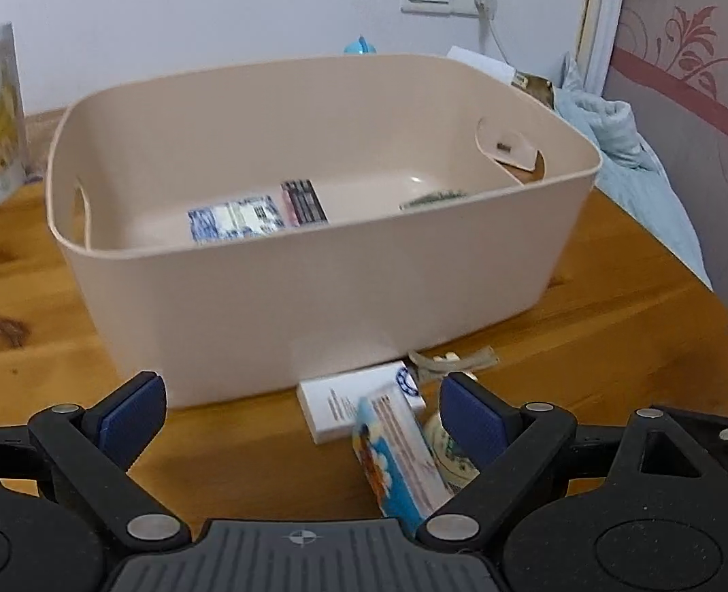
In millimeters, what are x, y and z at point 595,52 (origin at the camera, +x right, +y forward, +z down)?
(452, 804, -444)

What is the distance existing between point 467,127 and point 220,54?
0.389m

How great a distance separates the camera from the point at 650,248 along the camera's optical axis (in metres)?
0.419

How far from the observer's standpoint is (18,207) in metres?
0.377

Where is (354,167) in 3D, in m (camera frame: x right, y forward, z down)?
(-0.007, 0.419, -0.109)

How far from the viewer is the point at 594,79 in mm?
836

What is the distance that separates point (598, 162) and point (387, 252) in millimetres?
145

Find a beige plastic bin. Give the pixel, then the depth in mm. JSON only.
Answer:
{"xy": [305, 283], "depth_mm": 207}

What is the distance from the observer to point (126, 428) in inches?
4.36

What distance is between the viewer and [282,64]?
0.339m

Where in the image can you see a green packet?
(432,199)

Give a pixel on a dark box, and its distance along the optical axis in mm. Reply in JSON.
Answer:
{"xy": [305, 201], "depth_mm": 369}

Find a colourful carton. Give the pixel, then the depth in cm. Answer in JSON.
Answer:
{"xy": [401, 458], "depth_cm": 20.1}

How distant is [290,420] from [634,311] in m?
0.269

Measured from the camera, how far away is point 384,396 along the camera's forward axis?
0.734 feet

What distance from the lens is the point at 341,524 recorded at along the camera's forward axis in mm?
65

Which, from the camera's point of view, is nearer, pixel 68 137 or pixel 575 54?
pixel 68 137

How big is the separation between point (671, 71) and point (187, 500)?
901 mm

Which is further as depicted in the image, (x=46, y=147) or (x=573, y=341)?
(x=46, y=147)

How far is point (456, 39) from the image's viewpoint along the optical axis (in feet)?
2.369

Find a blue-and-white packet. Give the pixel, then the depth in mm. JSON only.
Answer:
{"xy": [234, 218], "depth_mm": 346}

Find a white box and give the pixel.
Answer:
(352, 402)
